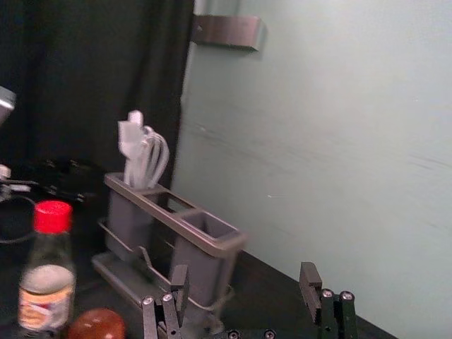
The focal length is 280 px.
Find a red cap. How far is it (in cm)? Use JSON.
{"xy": [52, 215], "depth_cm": 26.2}
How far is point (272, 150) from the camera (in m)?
0.883
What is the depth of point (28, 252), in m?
0.451
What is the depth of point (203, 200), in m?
1.064
